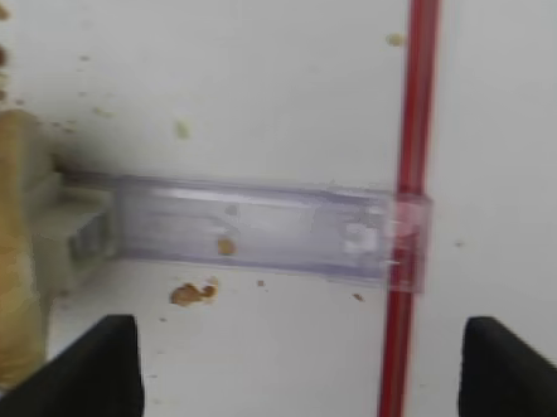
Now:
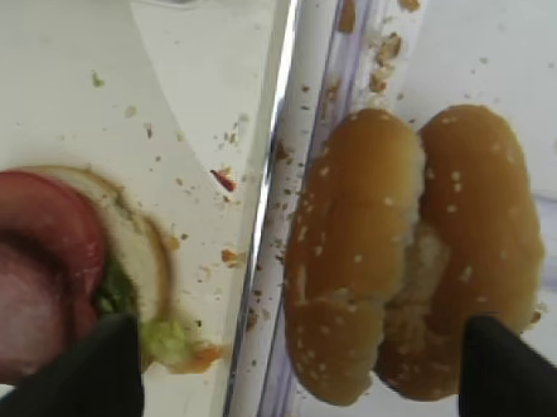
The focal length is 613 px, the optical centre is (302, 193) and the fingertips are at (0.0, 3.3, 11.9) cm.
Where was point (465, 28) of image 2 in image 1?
[58, 30]
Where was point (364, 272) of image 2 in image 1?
out of view
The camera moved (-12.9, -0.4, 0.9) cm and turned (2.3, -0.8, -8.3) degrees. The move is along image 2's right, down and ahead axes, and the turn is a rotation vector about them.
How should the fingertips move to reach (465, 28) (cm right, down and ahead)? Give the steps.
Match in image 1: (58, 30)
Lens distortion: small
Corrected for the turn = (58, 30) rotated by (-2.3, 0.8, 8.3) degrees = (94, 25)
Shift in x = 94 - 465 = -371 px
Pixels from centre = 94 - 302 = -208 px
Depth = (focal length * move right - pixels from centre * move ahead) / shift = (613 * (-12.9) - (-208) * 0.9) / (-371) = (-7907.7 - (-187.2)) / (-371) = -7720.5 / (-371) = 20.8 cm
Right of the camera = (x - centre x) * depth / focal length = (465 - 302) * 20.8 / 613 = 5.5 cm
Down from the camera = (y - centre y) * depth / focal length = (28 - 193) * 20.8 / 613 = -5.6 cm
Offset = (right, down, depth) - fingertips = (5.5, -5.6, 20.8) - (0.0, 3.3, 11.9) = (5.5, -8.9, 8.9) cm
Is that point where the fingertips would close? no
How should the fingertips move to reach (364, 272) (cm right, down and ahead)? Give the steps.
Match in image 1: out of view, so can't triangulate
Depth by eye: about 14.4 cm
Right of the camera = (x - centre x) * depth / focal length = (364 - 302) * 14.4 / 613 = 1.5 cm
Down from the camera = (y - centre y) * depth / focal length = (272 - 193) * 14.4 / 613 = 1.9 cm
Offset = (right, down, depth) - fingertips = (1.5, 1.9, 14.4) - (0.0, 3.3, 11.9) = (1.5, -1.4, 2.5) cm
Is that point where the fingertips would close? no
